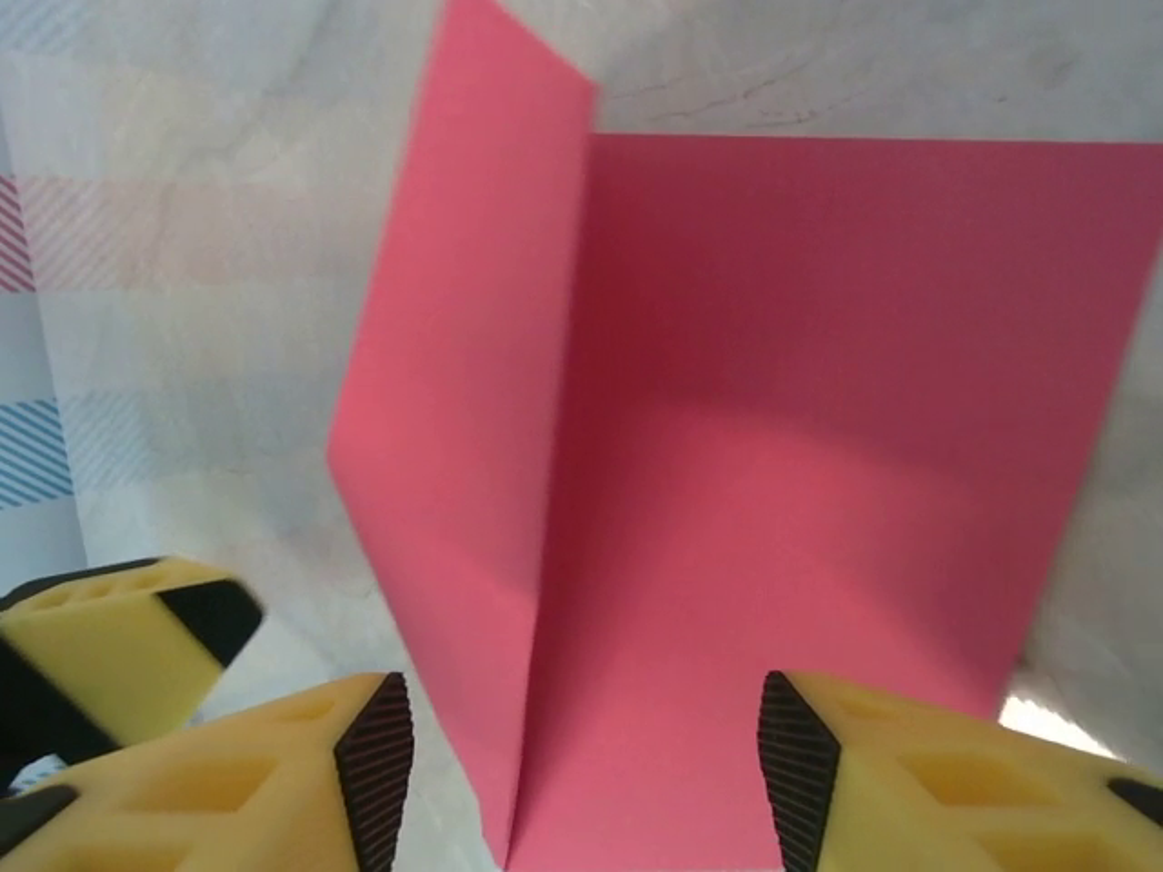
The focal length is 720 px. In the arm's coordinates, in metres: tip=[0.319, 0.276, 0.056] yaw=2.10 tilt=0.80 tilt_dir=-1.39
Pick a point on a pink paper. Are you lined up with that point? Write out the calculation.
Pink paper: pixel (720, 444)
Where the gripper would land if it went straight down: (758, 601)
Gap right in the image ≈ -0.008 m
Gap up in the image ≈ 0.026 m
Image right, in the arm's axes = (cos(yaw), sin(yaw)) = (cos(2.10), sin(2.10)) = (-0.505, 0.863)
Image up, in the arm's axes = (-sin(yaw), cos(yaw)) = (-0.863, -0.505)
Move = gap right × image right + gap up × image up = -0.008 × (-0.505, 0.863) + 0.026 × (-0.863, -0.505) = (-0.018, -0.020) m
Goal = tip + move = (0.319, 0.276) + (-0.018, -0.020) = (0.301, 0.256) m
Distance to move = √((-0.018)² + (-0.020)²) = 0.027 m
Lined up (within 0.02 m)? 0.027 ≥ 0.02, so no
